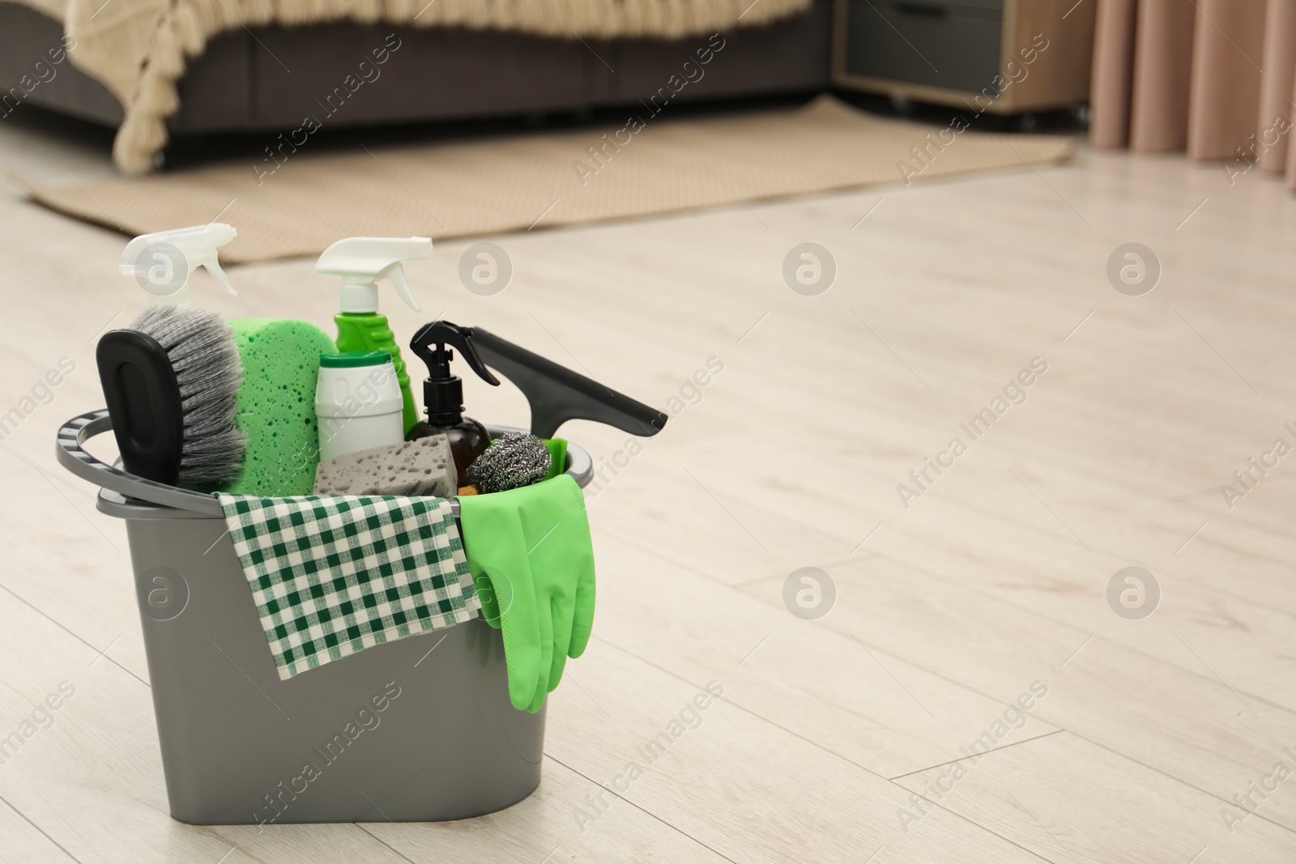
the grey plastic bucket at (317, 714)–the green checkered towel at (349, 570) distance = 0.13 metres
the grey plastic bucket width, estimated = 0.36 metres
